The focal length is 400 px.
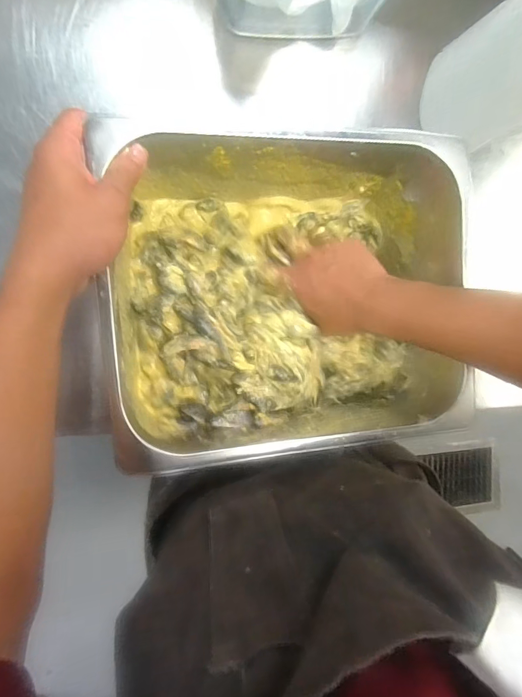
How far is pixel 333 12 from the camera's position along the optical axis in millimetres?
470

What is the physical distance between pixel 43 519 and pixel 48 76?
42.7 cm

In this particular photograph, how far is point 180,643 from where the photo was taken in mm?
206

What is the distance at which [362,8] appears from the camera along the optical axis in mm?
483

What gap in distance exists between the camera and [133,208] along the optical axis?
1.245ft

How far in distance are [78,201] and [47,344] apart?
0.305 feet

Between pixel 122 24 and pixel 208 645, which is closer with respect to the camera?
pixel 208 645

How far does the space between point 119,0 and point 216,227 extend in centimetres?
26.7

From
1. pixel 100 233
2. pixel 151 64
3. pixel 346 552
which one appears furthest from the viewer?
pixel 151 64

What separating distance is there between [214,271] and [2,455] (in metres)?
0.262

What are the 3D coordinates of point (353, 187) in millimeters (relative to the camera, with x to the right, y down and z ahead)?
(95, -165, 422)

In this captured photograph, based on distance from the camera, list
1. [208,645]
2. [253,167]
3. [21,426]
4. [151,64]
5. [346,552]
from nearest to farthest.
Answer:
1. [208,645]
2. [346,552]
3. [21,426]
4. [253,167]
5. [151,64]

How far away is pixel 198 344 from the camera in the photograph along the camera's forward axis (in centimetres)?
36.5

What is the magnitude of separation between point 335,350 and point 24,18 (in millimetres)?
458

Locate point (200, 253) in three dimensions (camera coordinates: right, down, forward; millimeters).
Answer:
(-62, -97, 420)

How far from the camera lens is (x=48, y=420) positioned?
10.49 inches

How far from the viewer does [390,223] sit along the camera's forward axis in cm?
46.1

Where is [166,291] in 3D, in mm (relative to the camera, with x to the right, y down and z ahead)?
(-91, -54, 392)

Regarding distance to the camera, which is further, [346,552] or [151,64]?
[151,64]

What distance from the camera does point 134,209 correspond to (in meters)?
0.381

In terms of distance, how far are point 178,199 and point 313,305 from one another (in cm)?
17.3

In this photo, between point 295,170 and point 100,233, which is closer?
point 100,233

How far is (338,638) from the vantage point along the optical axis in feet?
0.475
